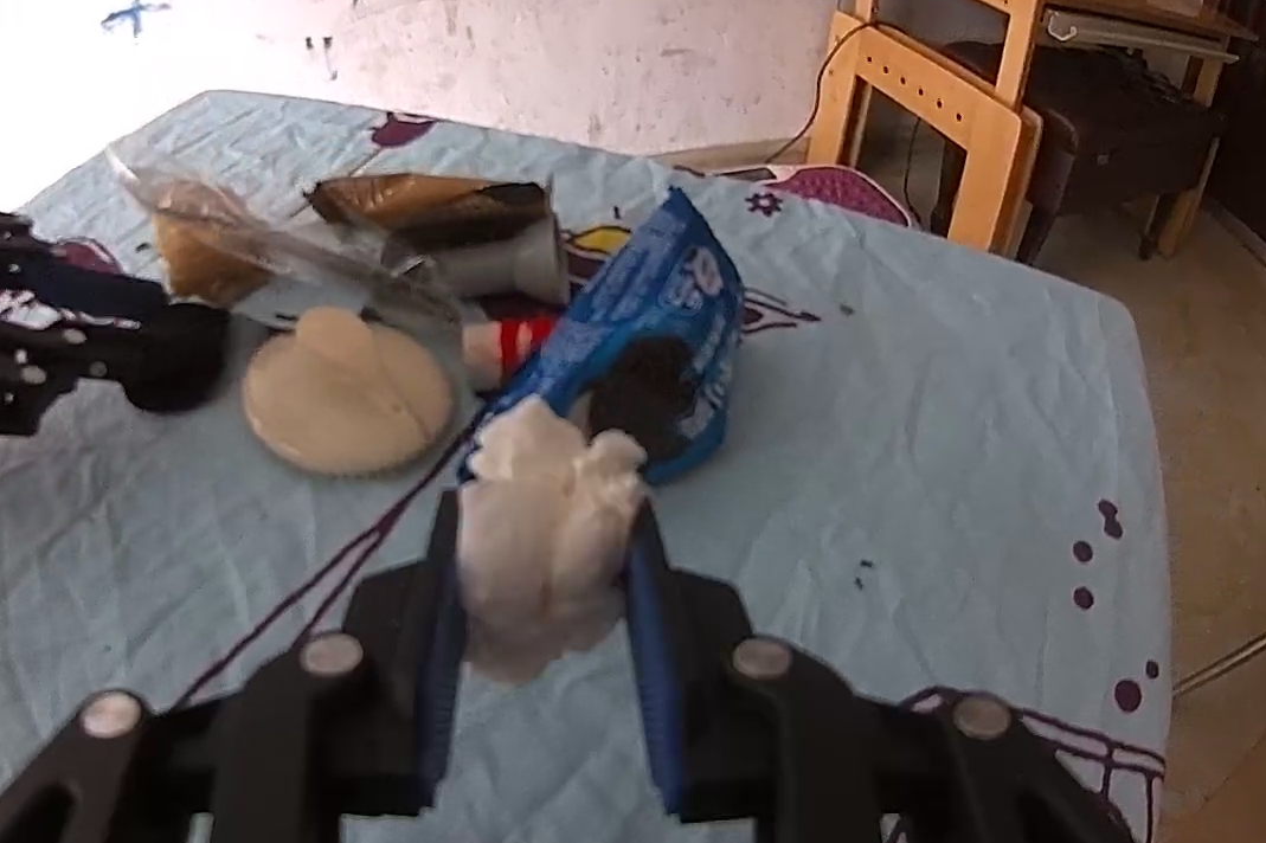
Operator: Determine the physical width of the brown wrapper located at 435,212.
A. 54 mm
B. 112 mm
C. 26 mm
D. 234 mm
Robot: C. 26 mm
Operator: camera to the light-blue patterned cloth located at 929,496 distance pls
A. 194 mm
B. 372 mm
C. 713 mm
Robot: A. 194 mm
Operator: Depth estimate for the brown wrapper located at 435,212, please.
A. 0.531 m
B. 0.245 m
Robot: B. 0.245 m
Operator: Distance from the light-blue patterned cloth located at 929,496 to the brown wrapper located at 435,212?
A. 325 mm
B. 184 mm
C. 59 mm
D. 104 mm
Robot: B. 184 mm
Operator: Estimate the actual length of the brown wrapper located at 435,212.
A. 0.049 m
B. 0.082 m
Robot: B. 0.082 m
